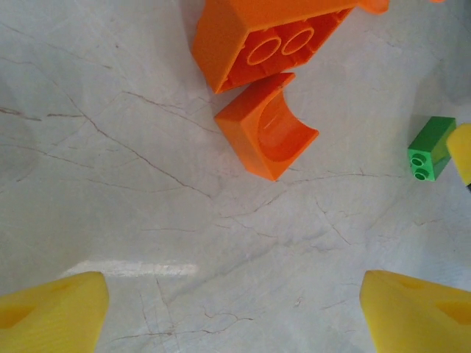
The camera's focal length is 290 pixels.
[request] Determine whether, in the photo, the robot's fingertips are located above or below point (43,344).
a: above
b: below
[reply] a: above
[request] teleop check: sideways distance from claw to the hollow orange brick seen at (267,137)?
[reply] 0.015 metres to the right
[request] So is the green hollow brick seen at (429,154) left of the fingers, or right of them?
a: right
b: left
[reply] a: right
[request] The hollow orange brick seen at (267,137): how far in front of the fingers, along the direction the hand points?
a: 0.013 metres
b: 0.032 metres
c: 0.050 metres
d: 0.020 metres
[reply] c: 0.050 metres
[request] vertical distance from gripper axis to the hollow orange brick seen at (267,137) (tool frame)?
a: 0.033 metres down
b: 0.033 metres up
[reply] b: 0.033 metres up
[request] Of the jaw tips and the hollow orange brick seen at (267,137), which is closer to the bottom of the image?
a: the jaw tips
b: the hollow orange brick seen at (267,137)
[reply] a: the jaw tips
